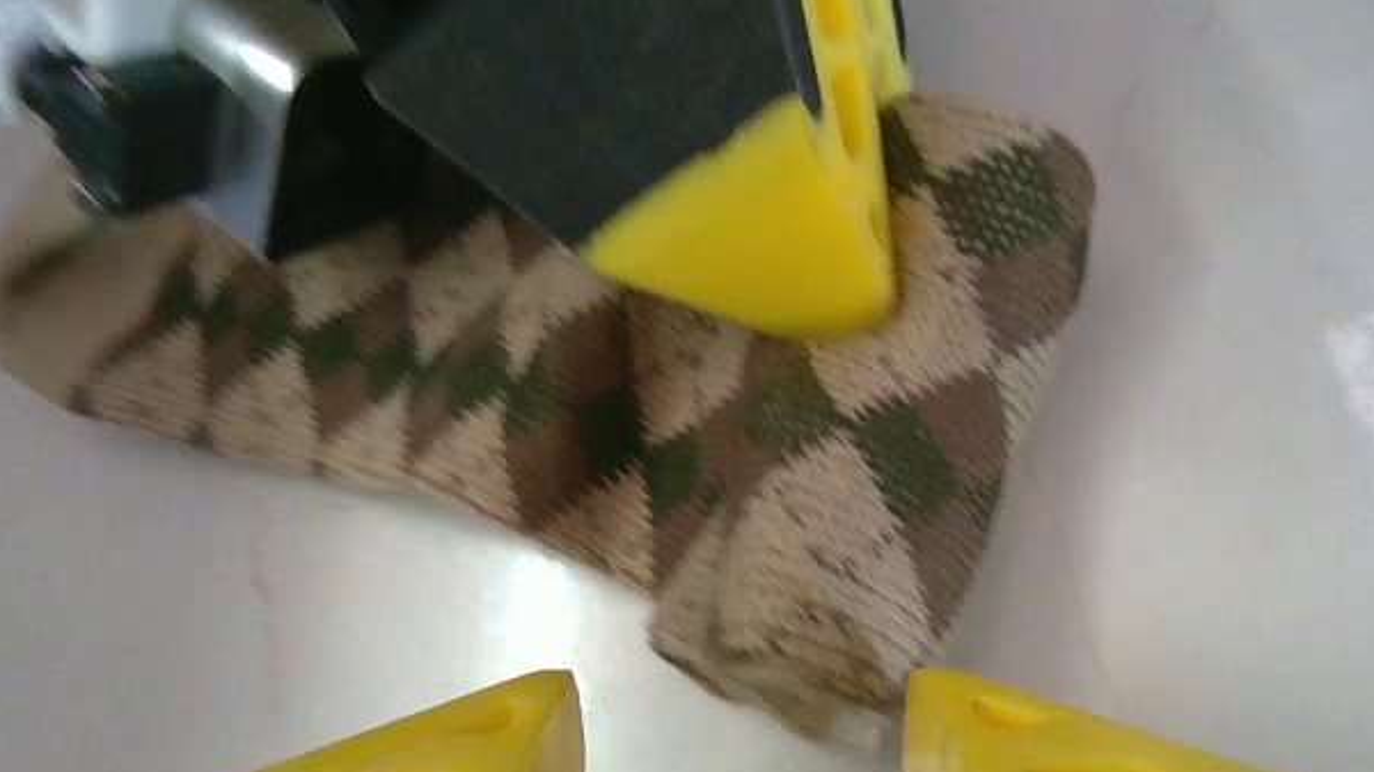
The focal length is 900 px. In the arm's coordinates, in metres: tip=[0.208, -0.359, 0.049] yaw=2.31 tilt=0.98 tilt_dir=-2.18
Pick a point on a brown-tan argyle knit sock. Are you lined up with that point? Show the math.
Brown-tan argyle knit sock: at (800, 493)
Spot straight below the gripper: (803, 744)
Offset right in the image ≈ 0.006 m
Offset up in the image ≈ 0.026 m
Image right, in the arm's axes = (cos(yaw), sin(yaw)) = (cos(2.31), sin(2.31)) = (-0.674, 0.739)
Image up, in the arm's axes = (-sin(yaw), cos(yaw)) = (-0.739, -0.674)
Move = offset right × image right + offset up × image up = 0.006 × (-0.674, 0.739) + 0.026 × (-0.739, -0.674) = (-0.023, -0.013) m
Target = tip + move = (0.208, -0.359) + (-0.023, -0.013) = (0.185, -0.372) m
Distance to move = √((-0.023)² + (-0.013)²) = 0.026 m
Lined up (within 0.02 m)? 0.026 ≥ 0.02, so no
